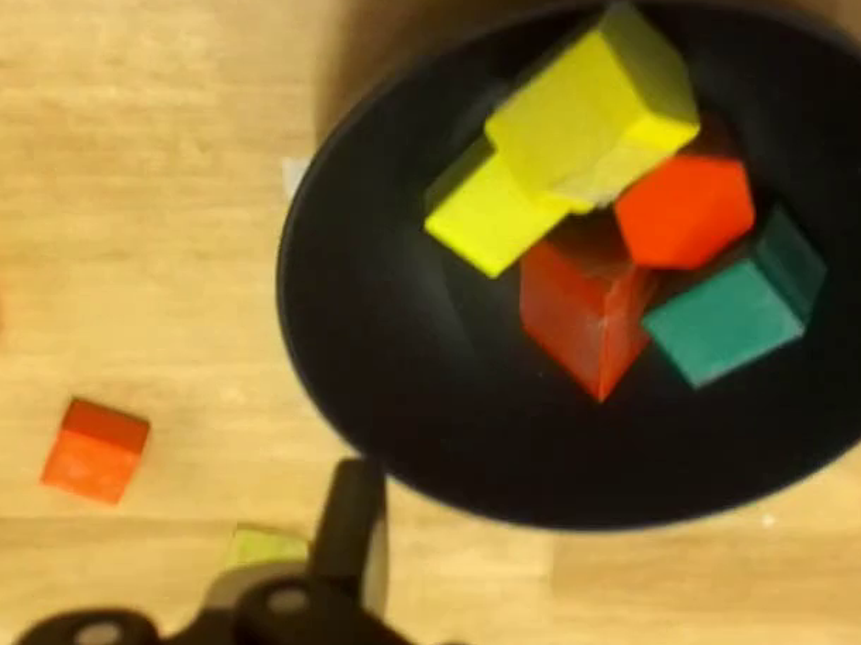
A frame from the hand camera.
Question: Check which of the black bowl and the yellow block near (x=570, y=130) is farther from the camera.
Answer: The black bowl

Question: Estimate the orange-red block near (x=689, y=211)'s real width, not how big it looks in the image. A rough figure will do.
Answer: About 0.04 metres

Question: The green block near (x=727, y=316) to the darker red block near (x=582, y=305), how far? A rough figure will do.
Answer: About 0.04 metres

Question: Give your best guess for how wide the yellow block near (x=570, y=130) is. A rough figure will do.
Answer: About 0.05 metres

